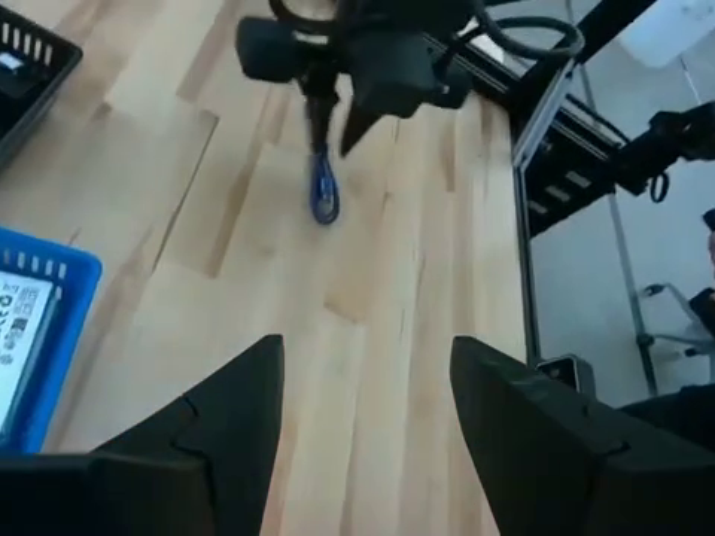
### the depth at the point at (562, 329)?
174.2 centimeters.

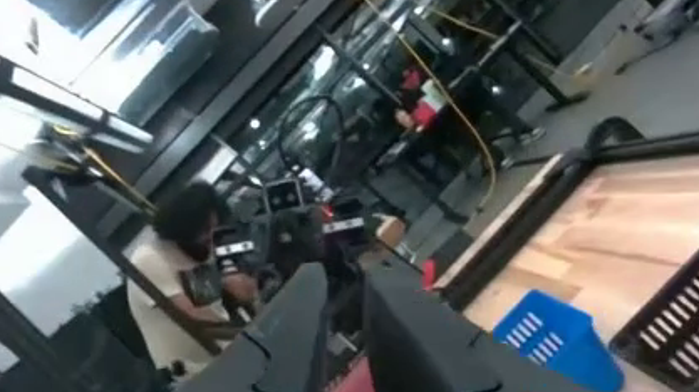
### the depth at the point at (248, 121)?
367.3 centimeters.

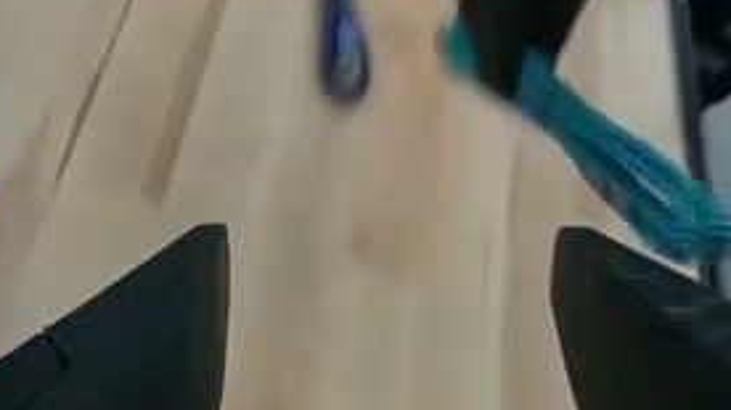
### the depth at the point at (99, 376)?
6.7 centimeters.

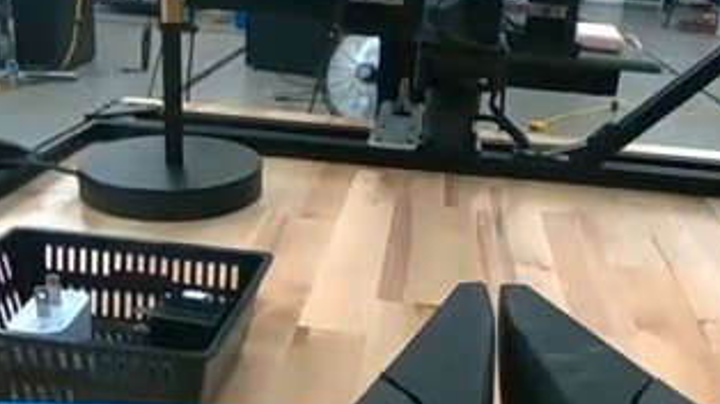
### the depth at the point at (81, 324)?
45.6 centimeters.

